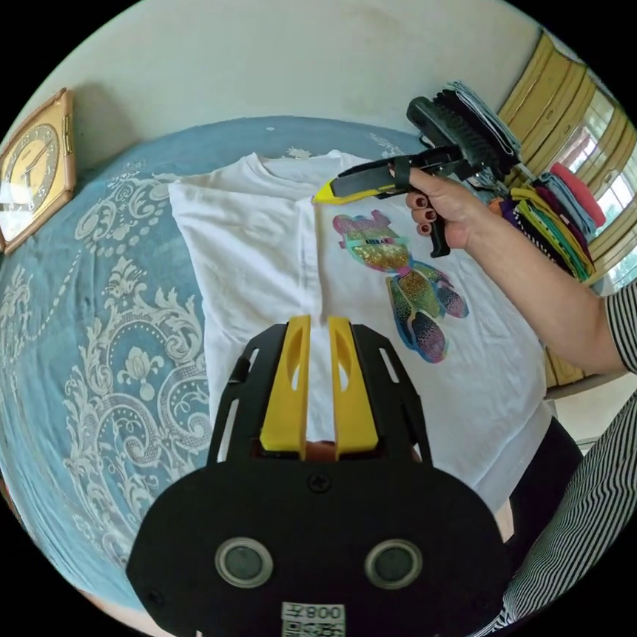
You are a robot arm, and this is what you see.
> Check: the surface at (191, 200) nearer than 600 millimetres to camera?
yes
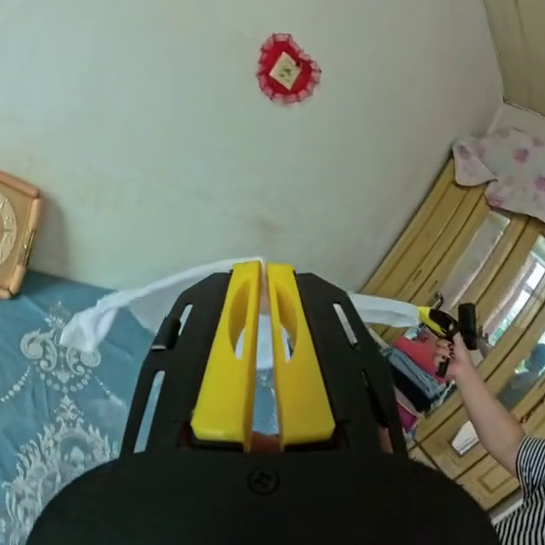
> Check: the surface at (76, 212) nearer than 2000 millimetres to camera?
yes
